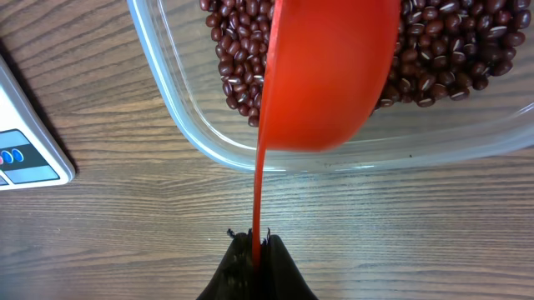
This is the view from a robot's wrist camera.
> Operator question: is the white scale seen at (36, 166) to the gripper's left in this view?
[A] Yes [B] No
A
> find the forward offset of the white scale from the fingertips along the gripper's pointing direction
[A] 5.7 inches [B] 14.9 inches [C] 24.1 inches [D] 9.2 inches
A
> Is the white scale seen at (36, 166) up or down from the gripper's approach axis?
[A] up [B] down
B
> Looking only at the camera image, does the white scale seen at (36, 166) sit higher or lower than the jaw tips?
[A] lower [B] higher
B
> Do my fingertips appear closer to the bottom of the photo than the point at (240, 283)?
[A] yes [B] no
B
